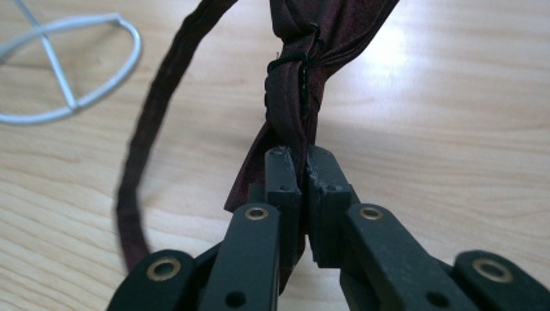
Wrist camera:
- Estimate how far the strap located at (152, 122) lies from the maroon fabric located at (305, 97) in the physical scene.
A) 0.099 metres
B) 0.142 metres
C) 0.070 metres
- B
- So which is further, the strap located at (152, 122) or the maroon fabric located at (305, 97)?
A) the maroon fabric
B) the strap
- B
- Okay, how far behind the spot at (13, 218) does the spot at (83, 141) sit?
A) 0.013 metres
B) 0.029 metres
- B
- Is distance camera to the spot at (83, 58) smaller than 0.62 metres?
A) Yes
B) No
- A
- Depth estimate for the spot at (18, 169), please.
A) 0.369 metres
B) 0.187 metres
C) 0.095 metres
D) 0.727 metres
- B
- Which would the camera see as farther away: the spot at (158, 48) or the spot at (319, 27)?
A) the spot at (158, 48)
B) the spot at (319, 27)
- A
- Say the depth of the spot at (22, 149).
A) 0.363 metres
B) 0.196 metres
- B
